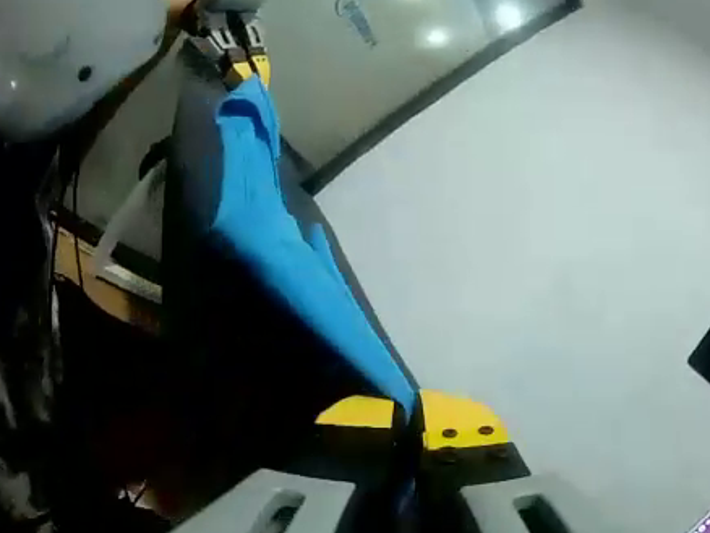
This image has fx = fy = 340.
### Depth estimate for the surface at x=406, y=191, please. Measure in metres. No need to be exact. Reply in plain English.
Along the camera's viewing axis, the surface at x=406, y=191 is 1.17m out.

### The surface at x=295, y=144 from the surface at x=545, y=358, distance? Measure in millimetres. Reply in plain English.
The surface at x=545, y=358 lies at a distance from the surface at x=295, y=144 of about 1126mm.

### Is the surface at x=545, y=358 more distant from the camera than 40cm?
Yes.

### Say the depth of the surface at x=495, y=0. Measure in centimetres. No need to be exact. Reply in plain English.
The range from the camera to the surface at x=495, y=0 is 99cm.

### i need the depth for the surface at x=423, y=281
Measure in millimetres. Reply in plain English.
Seen from the camera, the surface at x=423, y=281 lies at a depth of 1011mm.

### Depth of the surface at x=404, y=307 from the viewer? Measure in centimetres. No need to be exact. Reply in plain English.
In this image, the depth of the surface at x=404, y=307 is roughly 102cm.

